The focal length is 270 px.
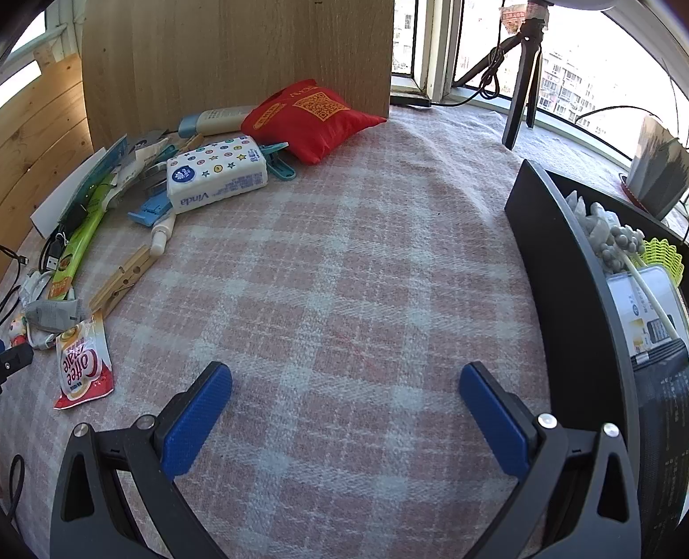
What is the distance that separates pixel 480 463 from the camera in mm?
79

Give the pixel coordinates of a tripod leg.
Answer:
(522, 78)

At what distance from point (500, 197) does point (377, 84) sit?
18.1 centimetres

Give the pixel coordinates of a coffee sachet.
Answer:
(82, 366)

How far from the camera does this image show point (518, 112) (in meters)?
0.218

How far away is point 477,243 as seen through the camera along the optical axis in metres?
0.146

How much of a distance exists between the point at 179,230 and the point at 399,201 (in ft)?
0.489

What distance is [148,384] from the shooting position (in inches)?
3.79

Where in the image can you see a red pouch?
[310, 118]

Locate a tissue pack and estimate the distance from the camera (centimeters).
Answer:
[217, 174], 16.1 centimeters

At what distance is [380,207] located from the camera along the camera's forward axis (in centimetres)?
16.4

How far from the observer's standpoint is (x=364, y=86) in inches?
9.53

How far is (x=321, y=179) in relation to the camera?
184 millimetres

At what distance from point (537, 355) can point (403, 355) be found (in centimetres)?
6.8

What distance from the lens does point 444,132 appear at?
0.802 feet

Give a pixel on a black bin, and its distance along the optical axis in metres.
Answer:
(578, 273), 0.091 metres

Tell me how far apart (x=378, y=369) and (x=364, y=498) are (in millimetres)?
53

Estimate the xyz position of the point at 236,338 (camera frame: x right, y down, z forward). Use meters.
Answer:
(-0.048, 0.026, 0.113)

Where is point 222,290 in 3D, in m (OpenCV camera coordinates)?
(-0.062, 0.005, 0.128)

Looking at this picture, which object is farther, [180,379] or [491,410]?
[180,379]

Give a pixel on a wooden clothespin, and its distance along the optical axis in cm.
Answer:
(121, 277), 12.3 cm

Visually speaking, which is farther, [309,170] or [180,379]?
[309,170]

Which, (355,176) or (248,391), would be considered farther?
(355,176)
